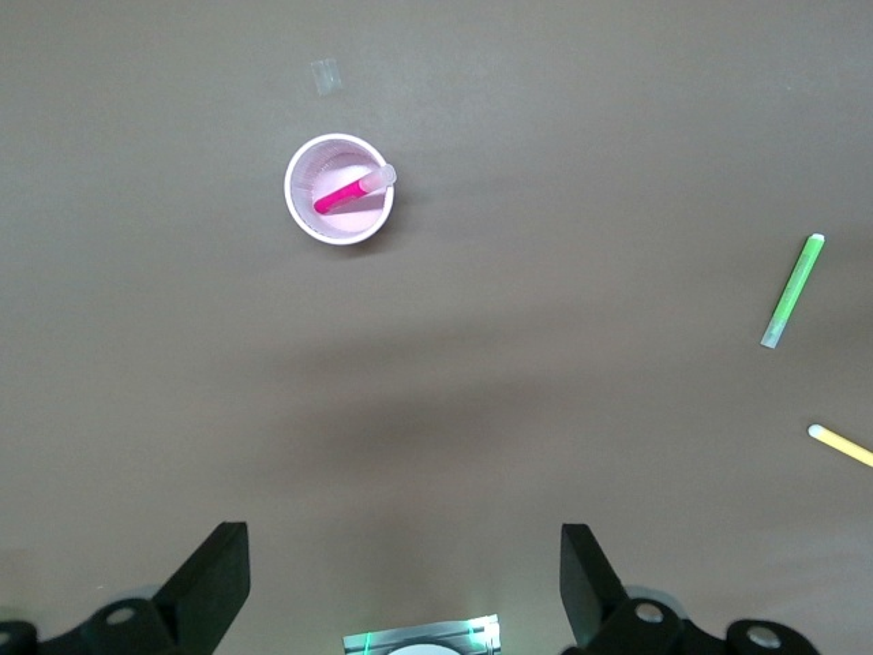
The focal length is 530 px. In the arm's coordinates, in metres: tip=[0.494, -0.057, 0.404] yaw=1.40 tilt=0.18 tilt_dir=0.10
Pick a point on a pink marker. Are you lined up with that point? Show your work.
Pink marker: pixel (379, 178)
Going straight down, the gripper lands at: (411, 292)
Gap right in the image ≈ -0.022 m
Gap up in the image ≈ 0.115 m
Image right, in the arm's axes = (cos(yaw), sin(yaw)) = (cos(1.40), sin(1.40)) = (0.170, 0.985)
Image up, in the arm's axes = (-sin(yaw), cos(yaw)) = (-0.985, 0.170)
Move = gap right * image right + gap up * image up = -0.022 * (0.170, 0.985) + 0.115 * (-0.985, 0.170) = (-0.117, -0.002) m
Goal = tip + move = (0.494, -0.057) + (-0.117, -0.002) = (0.377, -0.059) m
Distance to move = sqrt((-0.117)^2 + (-0.002)^2) = 0.117 m
Lined up (within 0.02 m)? 0.117 >= 0.02, so no
